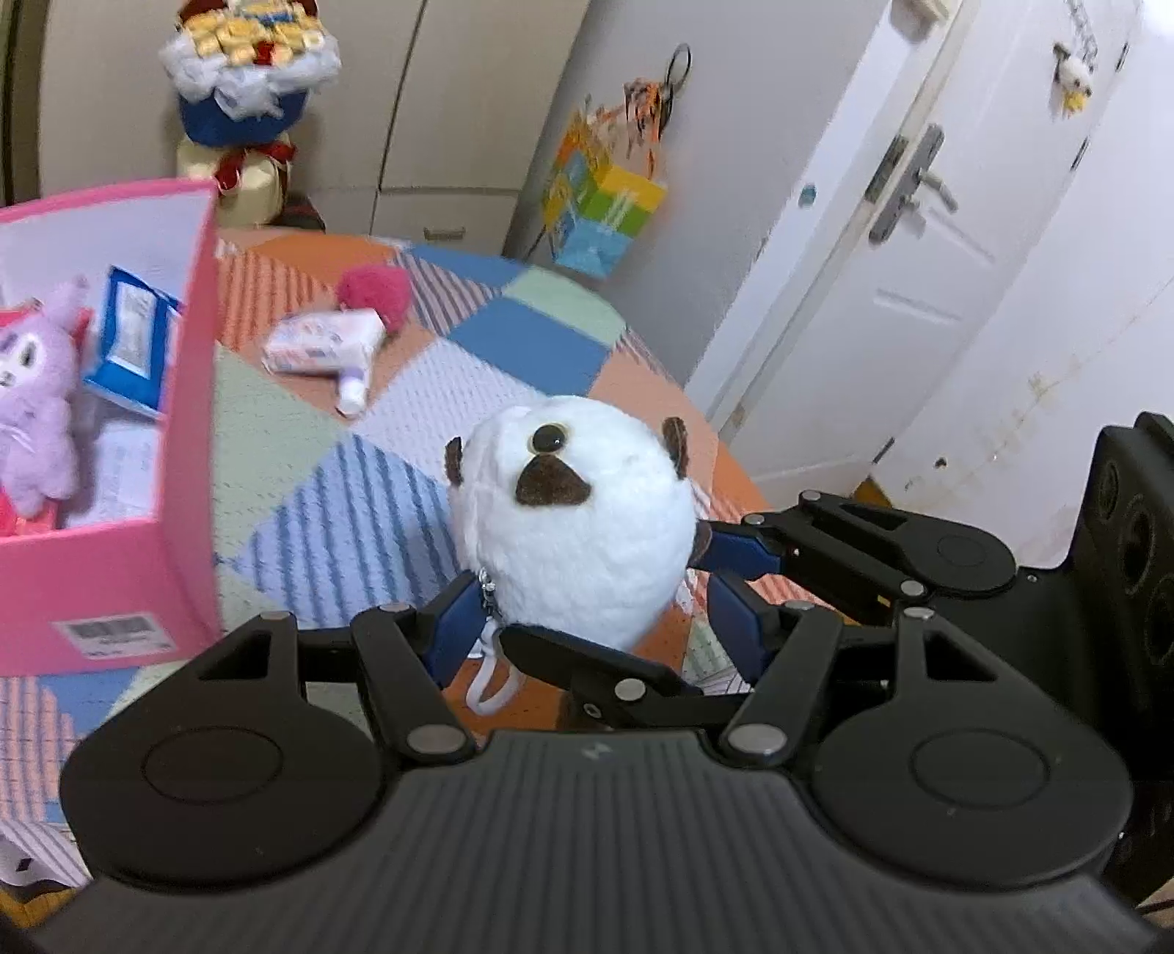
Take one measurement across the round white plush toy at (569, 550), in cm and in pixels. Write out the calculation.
Actual span ≈ 6.6 cm
Edge pixels: (461, 560), (694, 540)
Span in the image = √((694 − 461)² + (560 − 540)²) = 234 px
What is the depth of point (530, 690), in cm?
25.5
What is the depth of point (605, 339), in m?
0.529
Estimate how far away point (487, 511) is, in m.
0.147
